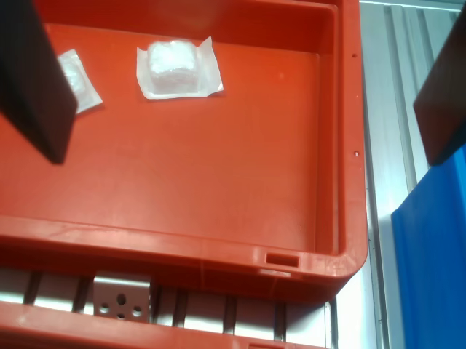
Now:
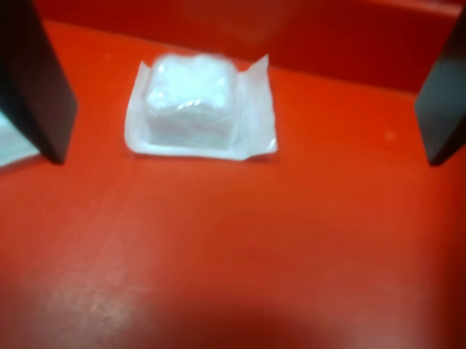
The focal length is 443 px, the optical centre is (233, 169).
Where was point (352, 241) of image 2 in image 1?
[266, 129]
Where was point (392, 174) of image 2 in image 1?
[284, 95]
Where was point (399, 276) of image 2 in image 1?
[289, 141]
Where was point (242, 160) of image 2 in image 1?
[205, 97]
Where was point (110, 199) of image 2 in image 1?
[140, 124]
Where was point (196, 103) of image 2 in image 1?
[179, 68]
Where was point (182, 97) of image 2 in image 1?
[170, 65]
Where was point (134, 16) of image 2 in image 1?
[127, 19]
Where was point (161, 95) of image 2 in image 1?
[159, 65]
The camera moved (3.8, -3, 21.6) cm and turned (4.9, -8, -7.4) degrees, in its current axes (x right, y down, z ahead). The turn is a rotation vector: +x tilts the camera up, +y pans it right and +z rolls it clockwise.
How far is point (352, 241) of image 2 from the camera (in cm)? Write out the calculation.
Same point in image 1: (266, 129)
Lens distortion: small
With the camera's turn undone = (266, 129) rotated by (-4.9, 8, 7.4) degrees = (331, 175)
Disparity in y = 175 - 241 = -66 px
Pixels from centre = 175 - 169 = 6 px
Depth = (focal length * move down - pixels from centre * move ahead) / disparity = (443 * (-3) - 6 * 21.6) / (-66) = (-1329 - 129.6) / (-66) = -1458.6 / (-66) = 22.1 cm
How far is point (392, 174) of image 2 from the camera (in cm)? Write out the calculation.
Same point in image 1: (284, 95)
Lens distortion: small
With the camera's turn undone = (284, 95) rotated by (-4.9, 8, 7.4) degrees = (354, 143)
Disparity in x = 354 - 392 = -38 px
Pixels from centre = 354 - 233 = 121 px
Depth = (focal length * move right - pixels from centre * move ahead) / disparity = (443 * 3.8 - 121 * 21.6) / (-38) = (1683.4 - 2613.6) / (-38) = -930.2 / (-38) = 24.5 cm
